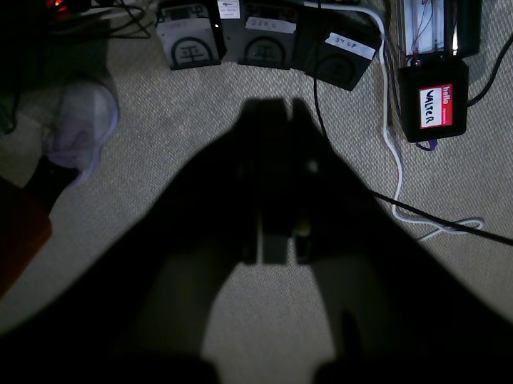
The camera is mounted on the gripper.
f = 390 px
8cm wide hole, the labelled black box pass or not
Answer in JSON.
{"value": false}
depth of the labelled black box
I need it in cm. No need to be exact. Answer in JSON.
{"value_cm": 66}
